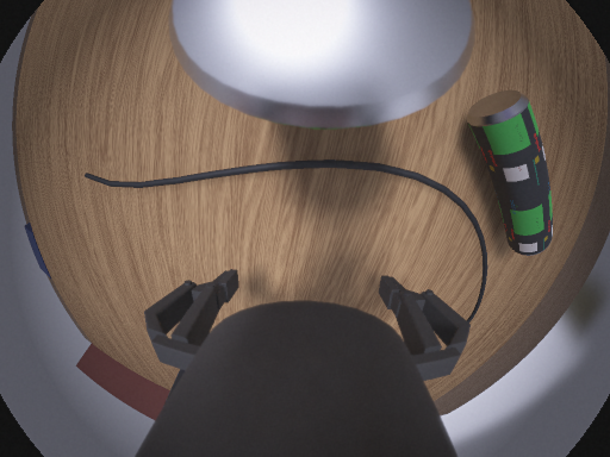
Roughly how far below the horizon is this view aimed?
64 deg
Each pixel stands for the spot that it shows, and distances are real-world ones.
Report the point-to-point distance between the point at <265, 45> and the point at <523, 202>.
17.8 cm
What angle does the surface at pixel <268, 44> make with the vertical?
90 deg
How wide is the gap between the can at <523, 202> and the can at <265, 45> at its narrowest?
6.6 cm
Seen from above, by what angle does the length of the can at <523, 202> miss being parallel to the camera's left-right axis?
48 deg
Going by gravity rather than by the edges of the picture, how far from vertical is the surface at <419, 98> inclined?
45 deg
